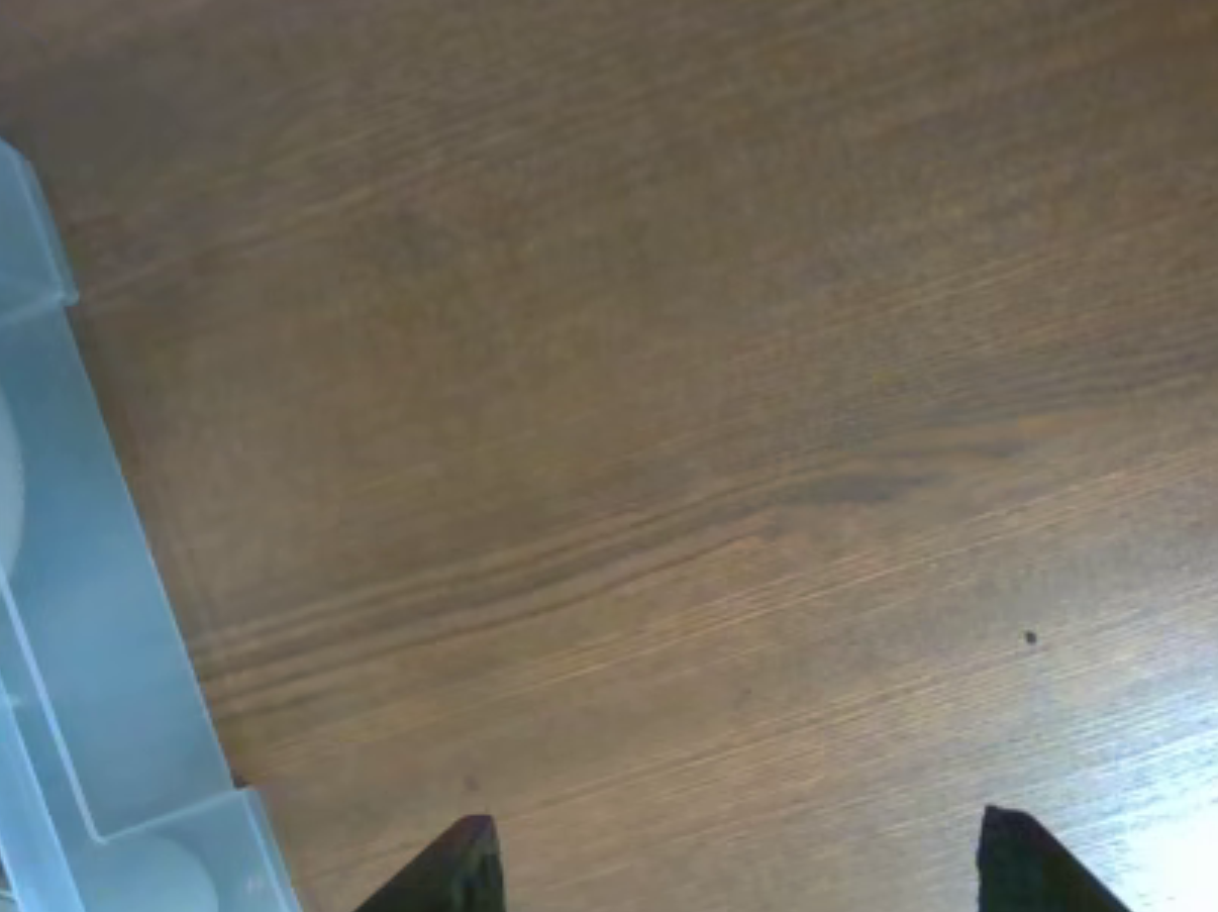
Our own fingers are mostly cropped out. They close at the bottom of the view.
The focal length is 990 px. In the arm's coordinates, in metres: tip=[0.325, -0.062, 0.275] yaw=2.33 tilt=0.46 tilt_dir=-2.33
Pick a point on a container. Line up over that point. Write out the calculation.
Container: at (116, 810)
Where the gripper would land: (740, 622)
Offset right in the picture ≈ -0.246 m
Offset up in the picture ≈ -0.077 m
Picture right, in the arm's axes = (cos(yaw), sin(yaw)) = (cos(2.33), sin(2.33)) = (-0.688, 0.725)
Picture up, in the arm's axes = (-sin(yaw), cos(yaw)) = (-0.725, -0.688)
Move = offset right · picture right + offset up · picture up = -0.246 · (-0.688, 0.725) + (-0.077) · (-0.725, -0.688) = (0.225, -0.125) m
Target = tip + move = (0.325, -0.062) + (0.225, -0.125) = (0.550, -0.187) m
Distance to move = √(0.225² + (-0.125)²) = 0.257 m
Lined up before the move (within 0.02 m)? 0.257 ≥ 0.02, so no
